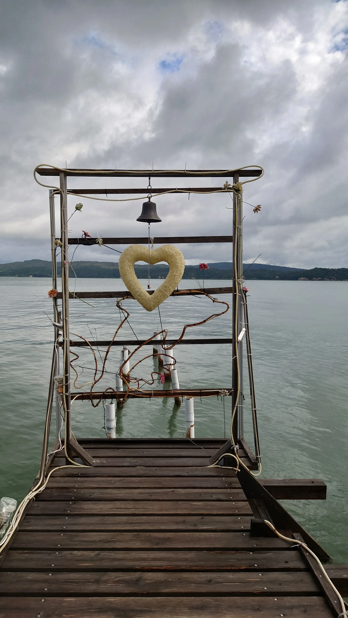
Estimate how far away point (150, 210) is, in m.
4.49
